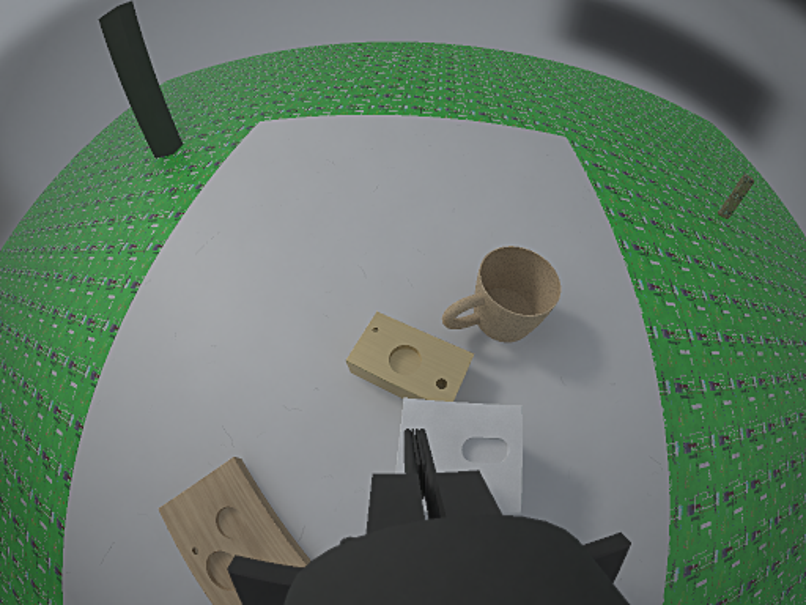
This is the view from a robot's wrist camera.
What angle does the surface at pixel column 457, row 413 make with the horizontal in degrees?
0 deg
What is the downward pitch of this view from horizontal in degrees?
57 deg
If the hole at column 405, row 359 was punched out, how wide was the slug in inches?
1.0 inches
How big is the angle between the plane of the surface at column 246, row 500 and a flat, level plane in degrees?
1 deg
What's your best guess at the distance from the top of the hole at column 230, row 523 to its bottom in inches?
0.2 inches
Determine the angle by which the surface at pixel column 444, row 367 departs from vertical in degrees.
90 deg
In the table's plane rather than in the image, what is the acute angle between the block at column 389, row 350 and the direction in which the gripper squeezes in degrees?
28 deg
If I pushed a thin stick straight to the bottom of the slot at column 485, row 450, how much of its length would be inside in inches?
0.2 inches
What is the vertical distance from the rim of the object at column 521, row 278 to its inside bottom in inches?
2.2 inches
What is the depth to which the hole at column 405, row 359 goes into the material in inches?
0.3 inches
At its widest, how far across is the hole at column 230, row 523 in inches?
1.1 inches
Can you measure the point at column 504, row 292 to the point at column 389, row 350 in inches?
5.3 inches
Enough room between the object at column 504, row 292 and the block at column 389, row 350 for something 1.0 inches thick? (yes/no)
No
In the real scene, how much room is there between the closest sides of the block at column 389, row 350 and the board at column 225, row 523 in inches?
4.8 inches
